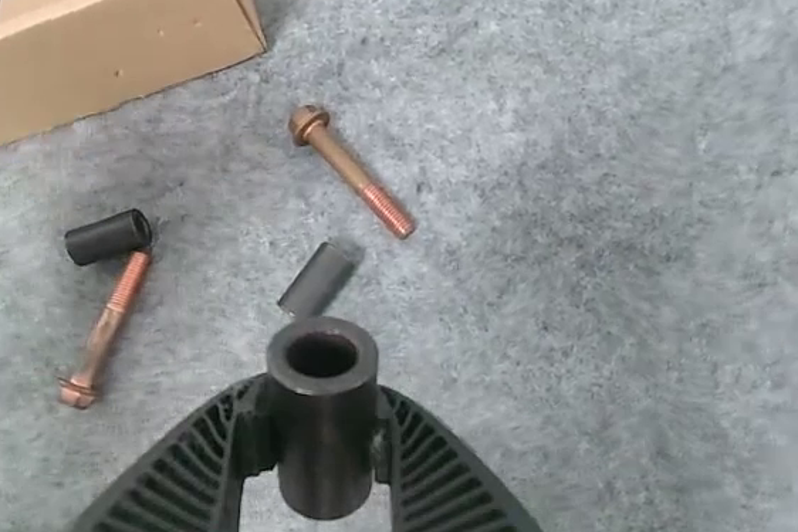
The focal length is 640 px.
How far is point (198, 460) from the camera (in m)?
0.104
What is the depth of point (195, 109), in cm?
31.5
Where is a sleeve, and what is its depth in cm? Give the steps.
Position in the image: (108, 237)
Edges: (102, 219), (114, 258)
Span in pixels = √((114 - 102)² + (258 - 219)²) = 41 px
Physical span ≈ 1.8 cm
Distance from the camera = focal length × physical span / span in pixels = 640 × 1.8 / 41 = 28.1 cm
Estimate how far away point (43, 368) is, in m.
0.299
